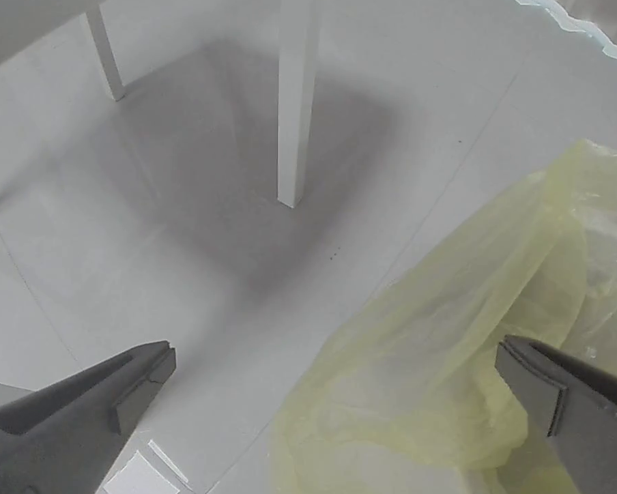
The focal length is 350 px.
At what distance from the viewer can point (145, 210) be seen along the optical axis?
452 mm

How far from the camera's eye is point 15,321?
37.4 cm

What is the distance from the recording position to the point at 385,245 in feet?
1.497

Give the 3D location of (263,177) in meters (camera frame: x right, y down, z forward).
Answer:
(-0.063, -0.095, 0.485)

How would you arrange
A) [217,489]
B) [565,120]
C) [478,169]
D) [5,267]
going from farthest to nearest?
[565,120] → [478,169] → [5,267] → [217,489]

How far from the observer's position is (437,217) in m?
0.479

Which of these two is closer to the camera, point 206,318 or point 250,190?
point 206,318

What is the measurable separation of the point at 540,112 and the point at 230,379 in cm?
72.6

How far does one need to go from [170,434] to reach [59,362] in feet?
0.503

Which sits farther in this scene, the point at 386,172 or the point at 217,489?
the point at 386,172

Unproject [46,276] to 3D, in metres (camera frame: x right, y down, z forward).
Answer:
(-0.334, 0.052, 0.401)

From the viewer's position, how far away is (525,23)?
78.3cm

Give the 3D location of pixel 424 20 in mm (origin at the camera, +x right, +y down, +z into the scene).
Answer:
(286, -542, 717)

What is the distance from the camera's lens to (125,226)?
440mm

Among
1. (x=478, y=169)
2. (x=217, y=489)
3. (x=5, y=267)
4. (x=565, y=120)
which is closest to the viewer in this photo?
(x=217, y=489)

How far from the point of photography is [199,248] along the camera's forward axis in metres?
0.435

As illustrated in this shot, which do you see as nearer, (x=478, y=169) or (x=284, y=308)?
(x=284, y=308)

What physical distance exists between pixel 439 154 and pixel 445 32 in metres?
0.415

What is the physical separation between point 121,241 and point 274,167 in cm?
23.0

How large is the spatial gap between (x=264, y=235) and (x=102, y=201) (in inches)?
9.24

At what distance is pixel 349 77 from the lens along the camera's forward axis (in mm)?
591

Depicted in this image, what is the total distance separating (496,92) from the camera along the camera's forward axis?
0.614 meters

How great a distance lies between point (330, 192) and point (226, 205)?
14.3cm
